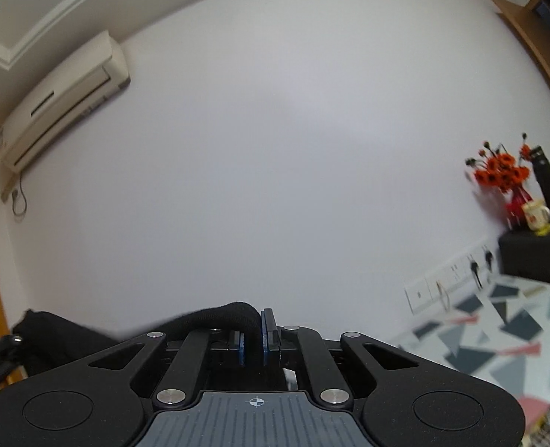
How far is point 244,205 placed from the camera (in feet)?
3.03

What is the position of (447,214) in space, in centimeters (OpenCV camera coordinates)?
(62.5, -4.8, 88.0)

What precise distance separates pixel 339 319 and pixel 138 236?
2.467ft

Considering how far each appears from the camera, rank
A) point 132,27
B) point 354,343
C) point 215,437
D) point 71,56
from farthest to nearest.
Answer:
point 132,27, point 71,56, point 354,343, point 215,437

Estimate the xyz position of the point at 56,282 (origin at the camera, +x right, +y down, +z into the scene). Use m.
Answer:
(-0.955, 0.236, 0.938)

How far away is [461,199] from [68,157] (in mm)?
1636

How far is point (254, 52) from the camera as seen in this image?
98.7 centimetres

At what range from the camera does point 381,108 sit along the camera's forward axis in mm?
934

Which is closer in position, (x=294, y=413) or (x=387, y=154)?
(x=294, y=413)

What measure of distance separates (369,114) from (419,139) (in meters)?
0.21

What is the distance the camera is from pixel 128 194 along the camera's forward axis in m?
0.95

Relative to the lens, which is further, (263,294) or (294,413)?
(263,294)

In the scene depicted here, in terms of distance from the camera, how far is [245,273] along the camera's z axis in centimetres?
89.6

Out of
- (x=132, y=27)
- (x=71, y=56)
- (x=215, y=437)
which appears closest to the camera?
(x=215, y=437)

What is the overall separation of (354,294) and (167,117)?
0.93m

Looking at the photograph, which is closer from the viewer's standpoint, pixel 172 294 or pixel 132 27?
pixel 172 294

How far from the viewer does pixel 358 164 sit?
3.008ft

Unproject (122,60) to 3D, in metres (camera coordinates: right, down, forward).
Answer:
(-0.673, -0.772, 0.997)

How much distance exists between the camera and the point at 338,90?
3.115 feet

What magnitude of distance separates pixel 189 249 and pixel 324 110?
67.9cm

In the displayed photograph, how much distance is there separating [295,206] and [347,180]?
0.20m

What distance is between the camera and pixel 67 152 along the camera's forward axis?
1.00 m

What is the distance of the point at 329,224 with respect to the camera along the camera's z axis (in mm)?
902
